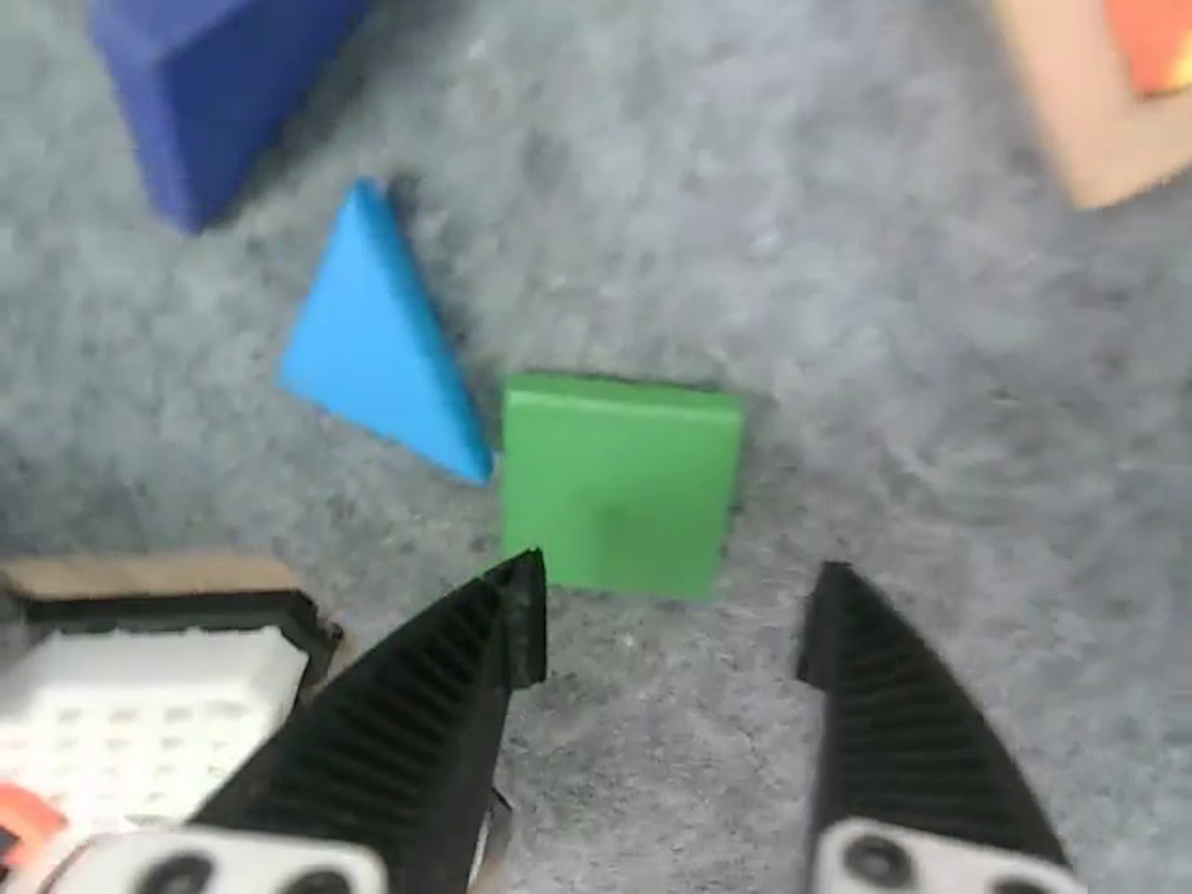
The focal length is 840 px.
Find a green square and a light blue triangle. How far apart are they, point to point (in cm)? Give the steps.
Green square: pixel (619, 485), depth ~ 13.1 cm
Light blue triangle: pixel (382, 343), depth ~ 12.1 cm
Gap across the image ~ 4.0 cm
Depth gap = 13.1 - 12.1 = 1.0 cm
Total distance = sqrt(gap across the image**2 + depth gap**2) = sqrt(4.0**2 + 1.0**2) = 4.1 cm
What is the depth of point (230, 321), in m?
0.132
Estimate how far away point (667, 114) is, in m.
0.111
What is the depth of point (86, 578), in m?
0.161
